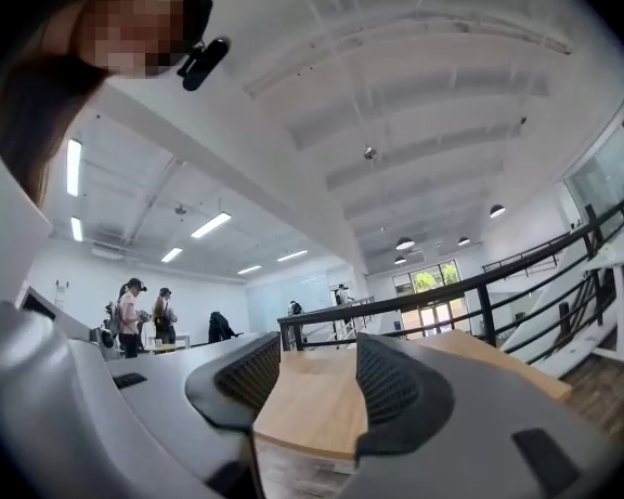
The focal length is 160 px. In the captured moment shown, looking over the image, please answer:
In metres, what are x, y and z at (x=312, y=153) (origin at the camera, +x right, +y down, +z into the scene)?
(0.002, -1.901, 2.968)

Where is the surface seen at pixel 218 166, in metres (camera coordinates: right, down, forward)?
(-0.762, -0.678, 1.155)

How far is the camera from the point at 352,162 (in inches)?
131.94

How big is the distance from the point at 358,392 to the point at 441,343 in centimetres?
53.5

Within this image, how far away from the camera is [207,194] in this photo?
10.928ft

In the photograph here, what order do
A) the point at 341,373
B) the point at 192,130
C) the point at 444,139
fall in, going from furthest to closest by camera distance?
the point at 444,139 > the point at 192,130 > the point at 341,373

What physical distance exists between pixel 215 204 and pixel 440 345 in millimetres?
4641

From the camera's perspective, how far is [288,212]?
2.014m

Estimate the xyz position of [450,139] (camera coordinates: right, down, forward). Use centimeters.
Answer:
(317.7, -259.7, 267.5)

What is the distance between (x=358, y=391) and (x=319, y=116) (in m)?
3.204

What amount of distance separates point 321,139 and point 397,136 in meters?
1.582

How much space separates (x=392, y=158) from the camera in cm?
326.1

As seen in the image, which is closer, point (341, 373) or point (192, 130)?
point (341, 373)

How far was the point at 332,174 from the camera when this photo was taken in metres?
3.640

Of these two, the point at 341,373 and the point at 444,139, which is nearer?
the point at 341,373

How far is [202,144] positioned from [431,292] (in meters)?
1.897

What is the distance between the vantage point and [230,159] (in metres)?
1.189

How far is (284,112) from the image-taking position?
2.087 m

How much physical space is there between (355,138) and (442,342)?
335.5 cm

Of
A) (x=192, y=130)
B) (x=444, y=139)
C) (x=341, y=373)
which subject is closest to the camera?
(x=341, y=373)

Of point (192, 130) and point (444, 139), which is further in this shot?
point (444, 139)

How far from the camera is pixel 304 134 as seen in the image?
2540 mm

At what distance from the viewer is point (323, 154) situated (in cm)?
302.9
